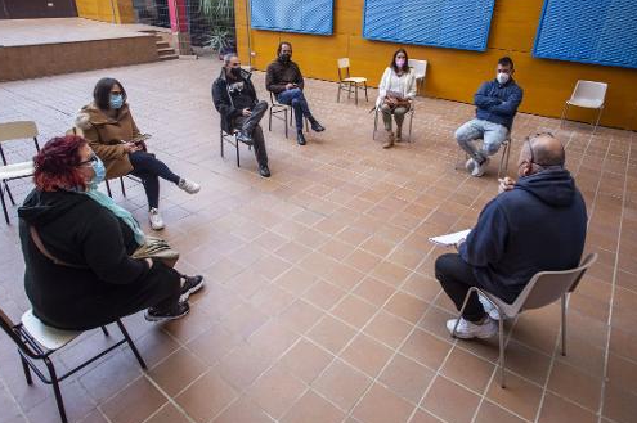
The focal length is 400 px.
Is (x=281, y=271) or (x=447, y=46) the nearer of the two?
(x=281, y=271)

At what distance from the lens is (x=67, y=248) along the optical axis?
1.78 metres

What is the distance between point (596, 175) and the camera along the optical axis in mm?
4741

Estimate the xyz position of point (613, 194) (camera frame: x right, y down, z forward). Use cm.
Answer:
(321, -19, 431)

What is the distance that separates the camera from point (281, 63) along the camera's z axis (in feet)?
18.8

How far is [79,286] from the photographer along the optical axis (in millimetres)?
1914

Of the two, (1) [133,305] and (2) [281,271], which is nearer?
(1) [133,305]

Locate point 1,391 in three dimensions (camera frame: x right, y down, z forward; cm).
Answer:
(-165, 94, 216)

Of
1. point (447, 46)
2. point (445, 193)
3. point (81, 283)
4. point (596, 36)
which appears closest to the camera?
point (81, 283)

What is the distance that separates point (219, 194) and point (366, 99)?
15.2 ft

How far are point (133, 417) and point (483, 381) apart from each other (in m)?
1.83

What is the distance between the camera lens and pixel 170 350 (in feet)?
7.88

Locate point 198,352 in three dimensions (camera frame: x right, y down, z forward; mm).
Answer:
(-695, 820, 2385)

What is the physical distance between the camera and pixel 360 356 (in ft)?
7.76

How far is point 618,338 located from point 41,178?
3.32 m

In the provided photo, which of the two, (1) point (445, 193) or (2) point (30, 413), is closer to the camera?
(2) point (30, 413)

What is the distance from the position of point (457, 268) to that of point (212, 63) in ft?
34.5

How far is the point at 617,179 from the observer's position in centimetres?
466

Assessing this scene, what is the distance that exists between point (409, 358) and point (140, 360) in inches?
59.8

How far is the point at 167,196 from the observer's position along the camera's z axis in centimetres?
414

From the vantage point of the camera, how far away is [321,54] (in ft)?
29.5

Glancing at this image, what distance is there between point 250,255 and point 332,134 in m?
3.20

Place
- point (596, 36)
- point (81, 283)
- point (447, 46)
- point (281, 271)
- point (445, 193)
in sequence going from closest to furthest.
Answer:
point (81, 283)
point (281, 271)
point (445, 193)
point (596, 36)
point (447, 46)
